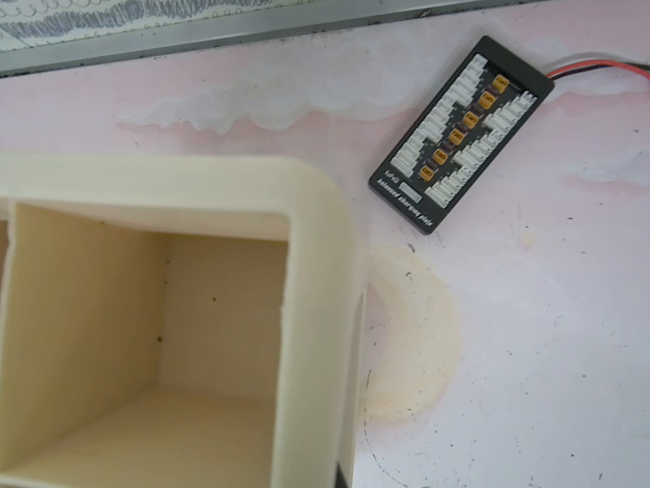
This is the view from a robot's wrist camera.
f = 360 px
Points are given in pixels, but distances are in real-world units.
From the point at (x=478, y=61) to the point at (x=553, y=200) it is 12.1 cm.
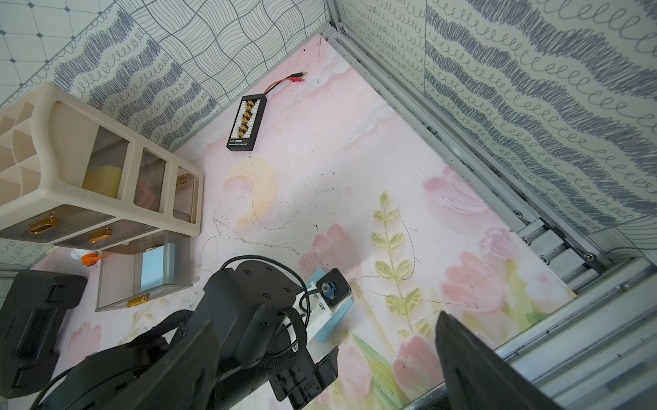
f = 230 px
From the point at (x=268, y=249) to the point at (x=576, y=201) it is 48.1 cm.
